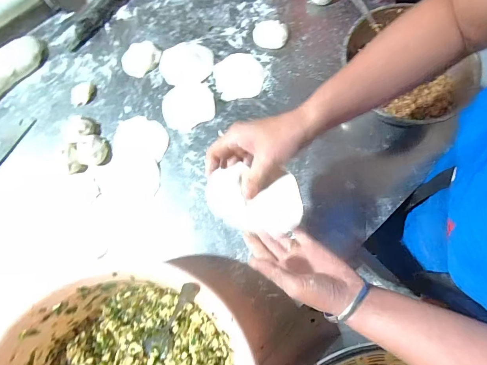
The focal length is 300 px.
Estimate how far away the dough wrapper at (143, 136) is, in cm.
56.9
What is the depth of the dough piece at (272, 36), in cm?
62.3
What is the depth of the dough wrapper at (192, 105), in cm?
59.0
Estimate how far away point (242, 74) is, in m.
0.605
